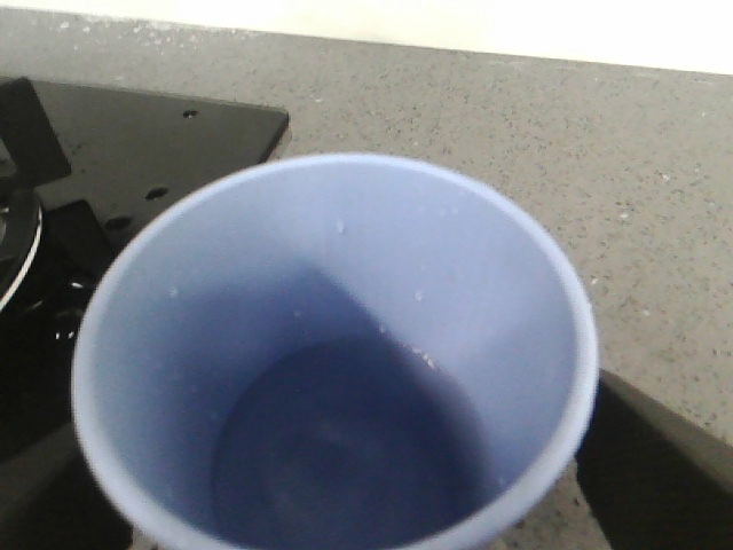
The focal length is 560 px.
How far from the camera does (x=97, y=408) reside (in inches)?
3.36

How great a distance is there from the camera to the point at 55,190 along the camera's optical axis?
272mm

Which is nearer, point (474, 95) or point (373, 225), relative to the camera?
point (373, 225)

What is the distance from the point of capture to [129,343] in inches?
3.96

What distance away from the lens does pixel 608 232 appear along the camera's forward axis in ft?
0.84

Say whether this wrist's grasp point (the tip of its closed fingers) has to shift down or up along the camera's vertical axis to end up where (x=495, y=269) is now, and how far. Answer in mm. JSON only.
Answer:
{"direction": "up", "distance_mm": 30}

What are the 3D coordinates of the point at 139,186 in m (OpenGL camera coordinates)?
(-0.113, 0.037, -0.275)

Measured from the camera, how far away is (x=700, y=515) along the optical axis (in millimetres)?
77

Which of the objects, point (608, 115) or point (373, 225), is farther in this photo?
point (608, 115)

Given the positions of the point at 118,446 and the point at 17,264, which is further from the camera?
the point at 17,264

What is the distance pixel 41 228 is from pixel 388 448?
19.7 cm

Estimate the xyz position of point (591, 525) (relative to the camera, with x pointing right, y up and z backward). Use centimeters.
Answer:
(6.5, -7.8, -16.8)

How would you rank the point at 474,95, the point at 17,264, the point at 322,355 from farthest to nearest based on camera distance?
the point at 474,95 → the point at 17,264 → the point at 322,355

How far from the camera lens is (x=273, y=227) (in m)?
0.13

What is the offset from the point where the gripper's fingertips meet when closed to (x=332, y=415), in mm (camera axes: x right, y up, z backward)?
(-10, -7, -26)

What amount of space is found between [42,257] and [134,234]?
38mm

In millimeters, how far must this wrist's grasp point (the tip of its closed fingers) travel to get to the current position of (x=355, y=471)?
27

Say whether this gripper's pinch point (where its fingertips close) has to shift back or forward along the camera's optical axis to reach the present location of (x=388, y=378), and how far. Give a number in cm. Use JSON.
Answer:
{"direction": "forward", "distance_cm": 2.6}

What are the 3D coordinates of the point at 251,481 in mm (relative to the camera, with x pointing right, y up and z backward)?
(-28, -51, -131)

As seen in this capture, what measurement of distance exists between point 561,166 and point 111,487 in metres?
0.27

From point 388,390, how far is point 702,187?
8.60 inches

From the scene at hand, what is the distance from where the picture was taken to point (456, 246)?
120 millimetres

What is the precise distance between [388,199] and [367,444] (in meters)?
0.06

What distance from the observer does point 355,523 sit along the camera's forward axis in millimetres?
129

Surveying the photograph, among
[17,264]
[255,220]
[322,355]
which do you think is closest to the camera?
[255,220]

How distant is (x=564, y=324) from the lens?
0.09 meters

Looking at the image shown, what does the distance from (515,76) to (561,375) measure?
301 millimetres
